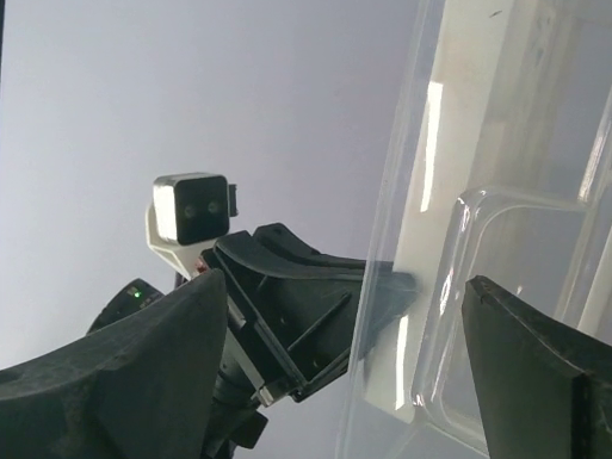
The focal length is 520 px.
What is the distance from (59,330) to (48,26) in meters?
0.469

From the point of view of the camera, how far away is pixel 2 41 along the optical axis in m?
0.804

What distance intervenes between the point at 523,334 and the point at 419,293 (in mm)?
157

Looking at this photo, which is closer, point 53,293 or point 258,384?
point 258,384

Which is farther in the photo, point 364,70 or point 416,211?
point 364,70

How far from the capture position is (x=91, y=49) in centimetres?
76.1

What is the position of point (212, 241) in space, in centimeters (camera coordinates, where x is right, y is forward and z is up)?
(-5.9, 33.9, -0.8)

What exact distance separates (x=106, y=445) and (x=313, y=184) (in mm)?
629

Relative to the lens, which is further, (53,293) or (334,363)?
(53,293)

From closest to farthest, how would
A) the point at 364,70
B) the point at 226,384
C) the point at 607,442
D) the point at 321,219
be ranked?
the point at 607,442
the point at 226,384
the point at 364,70
the point at 321,219

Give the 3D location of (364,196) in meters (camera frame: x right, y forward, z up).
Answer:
(0.079, 0.682, 0.044)

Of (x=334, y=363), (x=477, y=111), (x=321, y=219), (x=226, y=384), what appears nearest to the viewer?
(x=477, y=111)

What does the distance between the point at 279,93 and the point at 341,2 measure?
0.457 ft

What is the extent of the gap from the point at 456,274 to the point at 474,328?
11.5 cm

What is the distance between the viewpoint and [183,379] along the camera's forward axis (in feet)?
0.377

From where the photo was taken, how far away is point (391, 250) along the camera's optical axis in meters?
0.253

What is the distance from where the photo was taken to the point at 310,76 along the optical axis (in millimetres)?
674

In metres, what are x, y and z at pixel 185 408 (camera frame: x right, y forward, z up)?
(-0.026, 0.116, -0.039)

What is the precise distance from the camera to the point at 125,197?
2.587 feet

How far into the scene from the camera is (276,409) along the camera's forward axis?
2.448ft

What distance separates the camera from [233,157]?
727 millimetres

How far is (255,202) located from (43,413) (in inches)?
26.30

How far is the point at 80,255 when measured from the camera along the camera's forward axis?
83.2 cm
